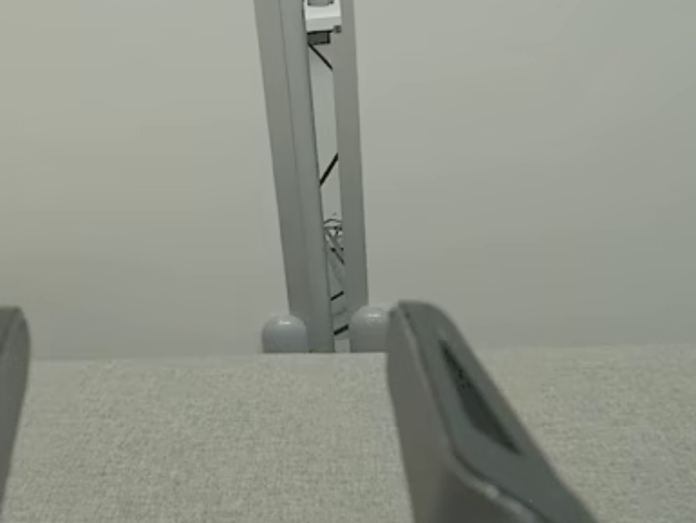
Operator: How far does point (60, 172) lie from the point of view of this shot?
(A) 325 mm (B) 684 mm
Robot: B
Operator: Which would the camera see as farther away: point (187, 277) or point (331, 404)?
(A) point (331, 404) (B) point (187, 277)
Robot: B
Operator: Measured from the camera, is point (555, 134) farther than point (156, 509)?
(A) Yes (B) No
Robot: A
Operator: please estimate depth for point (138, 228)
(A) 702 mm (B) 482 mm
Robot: A
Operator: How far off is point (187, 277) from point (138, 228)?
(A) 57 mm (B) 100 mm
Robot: A
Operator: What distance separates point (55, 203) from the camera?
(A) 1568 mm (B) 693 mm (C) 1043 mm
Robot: B
